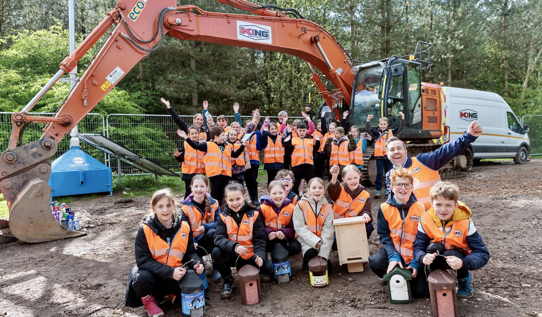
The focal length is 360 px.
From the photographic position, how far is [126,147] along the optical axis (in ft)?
33.9

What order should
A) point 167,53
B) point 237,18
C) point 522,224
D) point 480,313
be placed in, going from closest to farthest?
1. point 480,313
2. point 522,224
3. point 237,18
4. point 167,53

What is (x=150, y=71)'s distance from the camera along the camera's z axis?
1789cm

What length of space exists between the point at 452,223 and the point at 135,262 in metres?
3.49

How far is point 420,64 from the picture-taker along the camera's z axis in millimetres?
9305

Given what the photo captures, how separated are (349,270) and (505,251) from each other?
1.98 meters

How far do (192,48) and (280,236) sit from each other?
1514 cm

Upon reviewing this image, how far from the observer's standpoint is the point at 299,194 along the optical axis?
7207 mm

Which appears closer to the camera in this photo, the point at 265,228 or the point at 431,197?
the point at 431,197

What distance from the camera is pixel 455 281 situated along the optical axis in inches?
106

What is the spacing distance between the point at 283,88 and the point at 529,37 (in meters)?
16.3

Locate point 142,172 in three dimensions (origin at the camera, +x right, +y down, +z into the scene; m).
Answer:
(-3.75, 0.40, 10.44)

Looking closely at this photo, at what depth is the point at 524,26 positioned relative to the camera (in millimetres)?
21312

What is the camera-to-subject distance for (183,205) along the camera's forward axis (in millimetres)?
3943

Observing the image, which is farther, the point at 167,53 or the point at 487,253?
the point at 167,53

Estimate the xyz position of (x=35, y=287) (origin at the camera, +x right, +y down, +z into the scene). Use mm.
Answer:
(-2421, 1329, 3672)

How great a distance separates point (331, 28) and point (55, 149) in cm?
1501

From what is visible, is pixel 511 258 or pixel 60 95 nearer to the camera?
pixel 511 258

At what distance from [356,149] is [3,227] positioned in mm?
6437

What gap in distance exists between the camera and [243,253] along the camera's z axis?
3.31 m

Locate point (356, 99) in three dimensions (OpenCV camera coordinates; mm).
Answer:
(2169, -1494, 9078)

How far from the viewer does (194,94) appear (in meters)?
17.5

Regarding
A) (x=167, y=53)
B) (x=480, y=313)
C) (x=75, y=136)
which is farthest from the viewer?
(x=167, y=53)
